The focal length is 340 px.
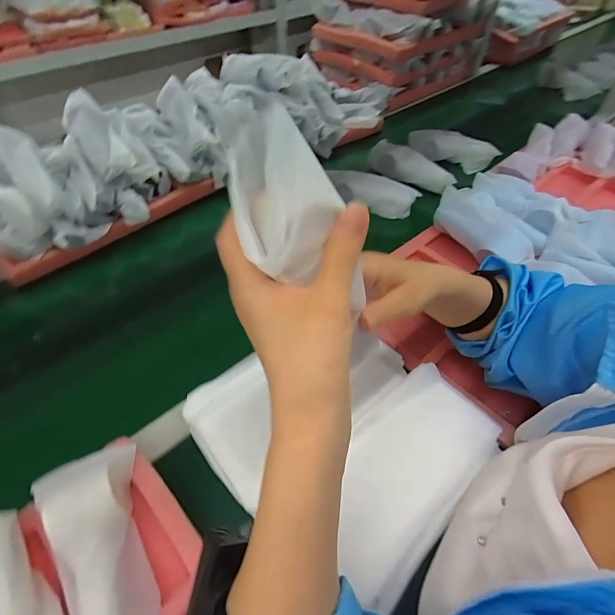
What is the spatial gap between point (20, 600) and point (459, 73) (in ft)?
5.34

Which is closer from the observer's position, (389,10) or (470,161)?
(470,161)

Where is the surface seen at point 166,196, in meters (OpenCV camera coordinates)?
(-0.277, -0.218, 0.675)

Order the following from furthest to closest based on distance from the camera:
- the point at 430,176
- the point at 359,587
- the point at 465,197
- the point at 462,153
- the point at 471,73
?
the point at 471,73 > the point at 462,153 > the point at 430,176 > the point at 465,197 > the point at 359,587

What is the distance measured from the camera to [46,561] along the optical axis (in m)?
0.31

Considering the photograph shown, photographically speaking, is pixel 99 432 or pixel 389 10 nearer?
pixel 99 432

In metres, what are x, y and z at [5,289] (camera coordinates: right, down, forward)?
(-0.493, -0.030, 0.561)

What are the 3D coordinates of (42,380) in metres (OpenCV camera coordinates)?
(-0.352, 0.097, 0.458)

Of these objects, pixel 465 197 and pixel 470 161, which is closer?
pixel 465 197

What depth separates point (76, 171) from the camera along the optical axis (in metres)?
0.62

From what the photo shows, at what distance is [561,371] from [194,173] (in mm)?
687

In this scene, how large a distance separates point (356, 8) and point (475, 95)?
1.866 ft

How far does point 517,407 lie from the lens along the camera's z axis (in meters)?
0.41

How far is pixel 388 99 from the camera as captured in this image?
1023 mm

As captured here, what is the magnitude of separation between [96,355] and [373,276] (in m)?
0.41

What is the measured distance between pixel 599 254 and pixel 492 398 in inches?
11.83

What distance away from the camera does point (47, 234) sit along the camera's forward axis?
22.09 inches

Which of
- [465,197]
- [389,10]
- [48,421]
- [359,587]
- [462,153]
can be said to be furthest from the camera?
[389,10]

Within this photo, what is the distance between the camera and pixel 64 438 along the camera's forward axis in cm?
45.2

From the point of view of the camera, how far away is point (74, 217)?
595mm

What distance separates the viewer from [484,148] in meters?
0.81

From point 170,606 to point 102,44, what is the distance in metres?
2.47

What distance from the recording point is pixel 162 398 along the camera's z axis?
1.653 ft
